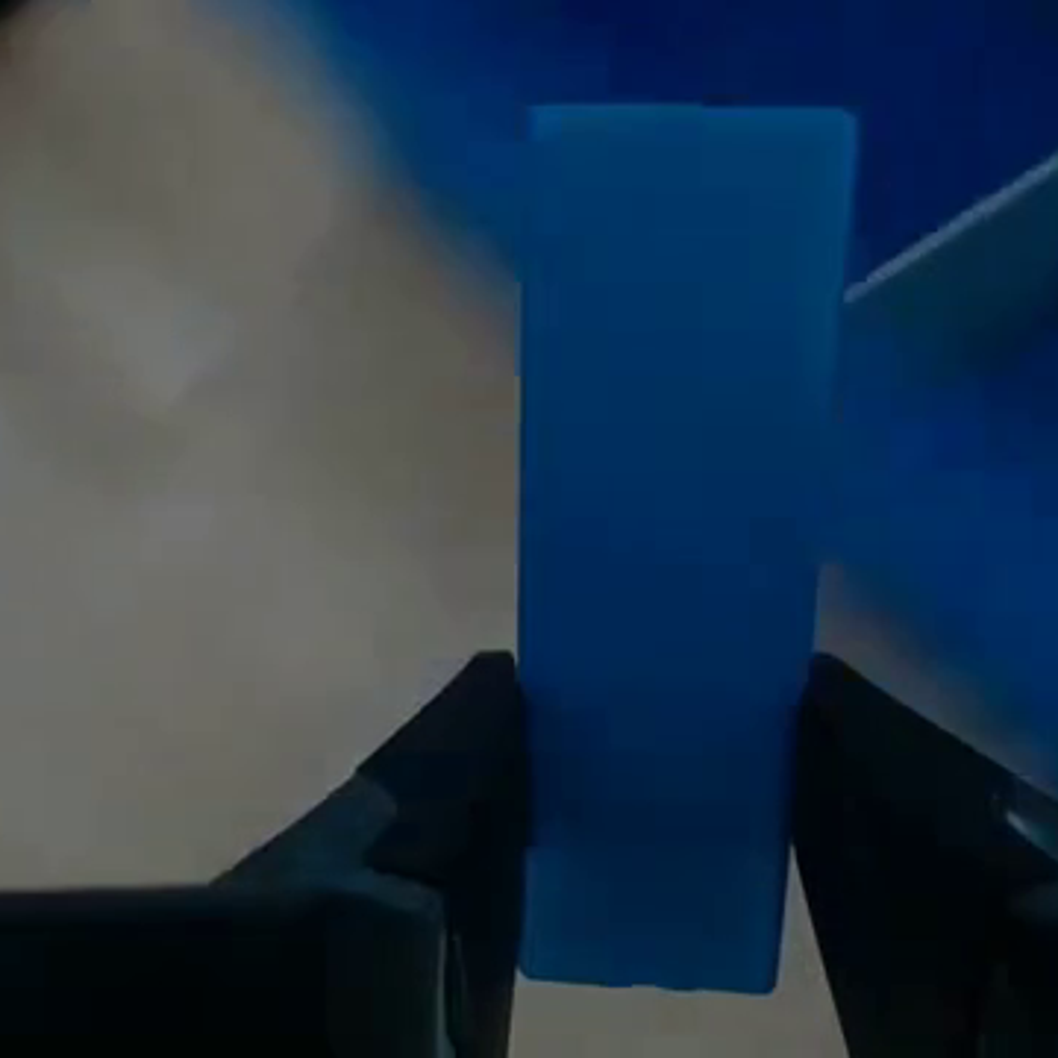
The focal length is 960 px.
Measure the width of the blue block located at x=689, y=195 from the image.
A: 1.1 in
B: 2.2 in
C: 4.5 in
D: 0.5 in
A
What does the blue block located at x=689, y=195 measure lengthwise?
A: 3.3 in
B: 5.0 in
A
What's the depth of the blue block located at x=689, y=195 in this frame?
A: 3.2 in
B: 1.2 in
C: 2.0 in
A
